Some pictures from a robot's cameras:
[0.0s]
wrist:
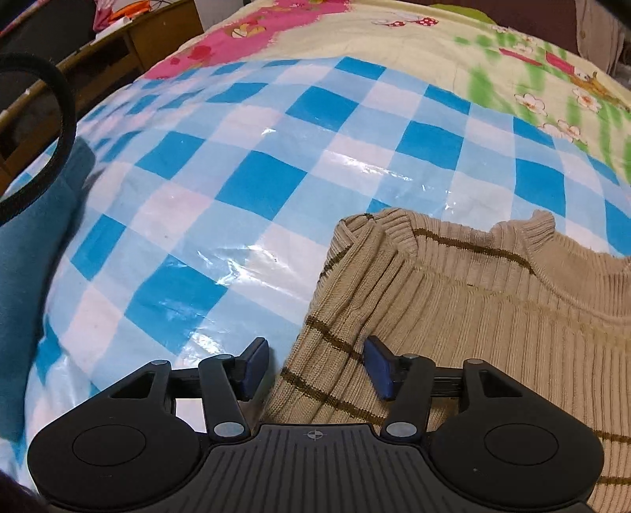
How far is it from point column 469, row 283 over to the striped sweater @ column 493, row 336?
around 36 millimeters
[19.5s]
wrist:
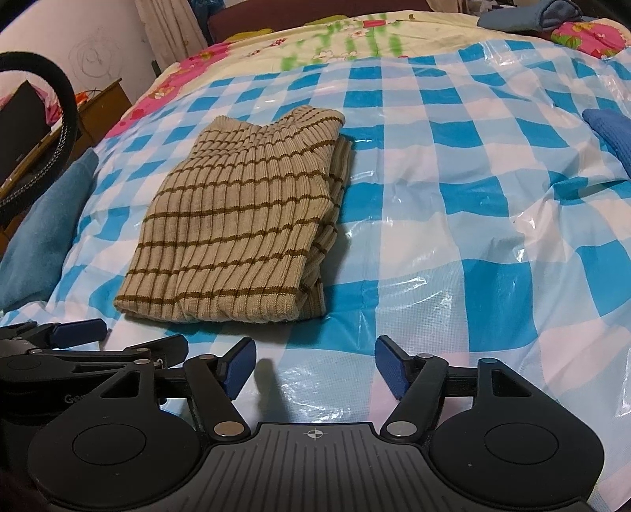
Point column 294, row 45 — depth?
around 604 millimeters
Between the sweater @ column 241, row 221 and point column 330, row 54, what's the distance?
around 578 millimeters
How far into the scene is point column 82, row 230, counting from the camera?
around 370 millimeters
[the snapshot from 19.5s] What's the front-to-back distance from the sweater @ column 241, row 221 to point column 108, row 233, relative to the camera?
around 113 millimeters
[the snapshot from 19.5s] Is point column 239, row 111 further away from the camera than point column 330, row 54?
no
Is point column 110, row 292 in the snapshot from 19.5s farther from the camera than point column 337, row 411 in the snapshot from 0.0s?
yes
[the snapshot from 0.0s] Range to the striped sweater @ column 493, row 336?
around 146 millimeters
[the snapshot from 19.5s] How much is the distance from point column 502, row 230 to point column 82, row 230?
around 556 millimeters
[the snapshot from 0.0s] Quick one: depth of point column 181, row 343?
around 161 millimeters
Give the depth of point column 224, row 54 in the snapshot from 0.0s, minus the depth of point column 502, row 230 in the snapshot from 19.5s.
282 millimeters
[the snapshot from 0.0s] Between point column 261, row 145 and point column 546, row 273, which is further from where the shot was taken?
point column 261, row 145
